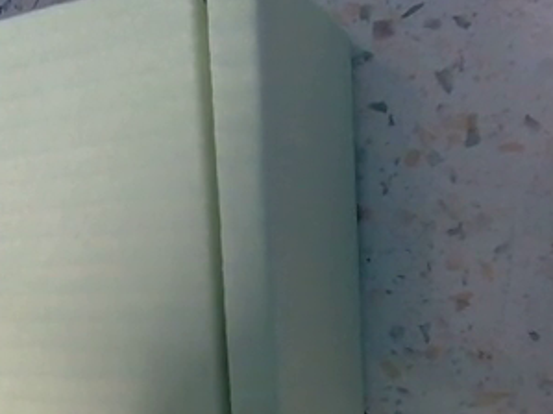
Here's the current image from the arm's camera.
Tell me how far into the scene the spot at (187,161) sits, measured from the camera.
Roughly 3.3in.
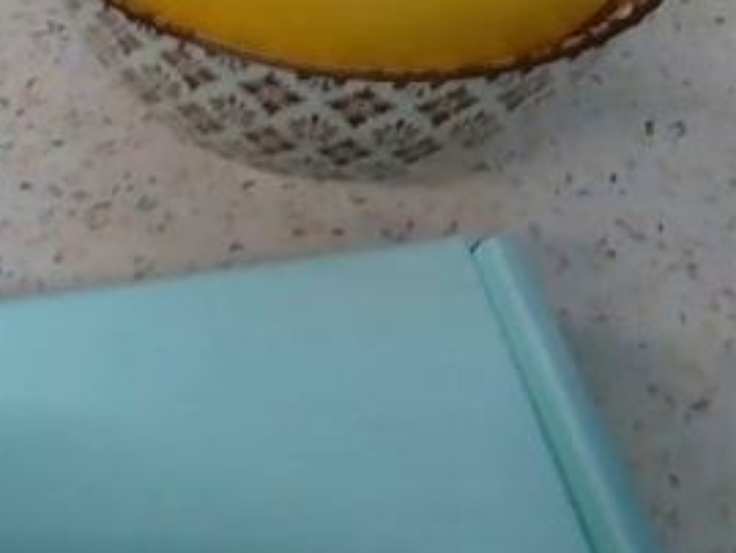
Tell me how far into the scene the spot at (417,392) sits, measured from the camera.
Roughly 5.6in.
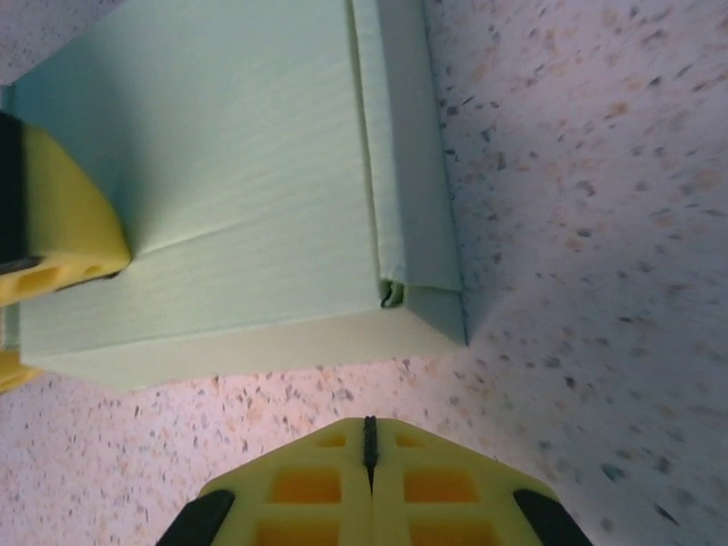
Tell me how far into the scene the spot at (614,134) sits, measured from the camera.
Roughly 4.1in.
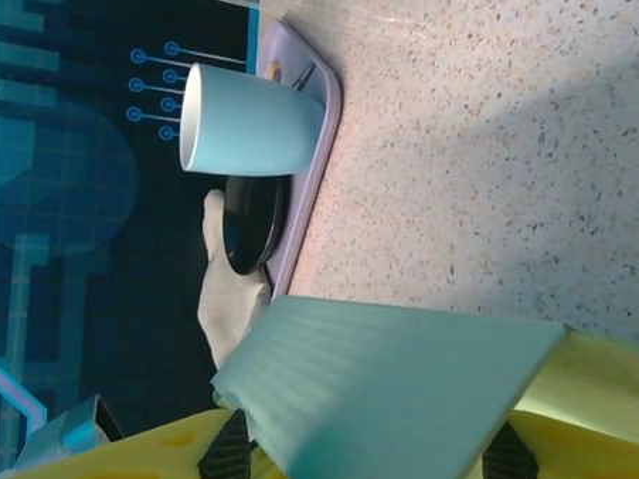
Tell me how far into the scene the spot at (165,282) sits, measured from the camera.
Roughly 27.3in.
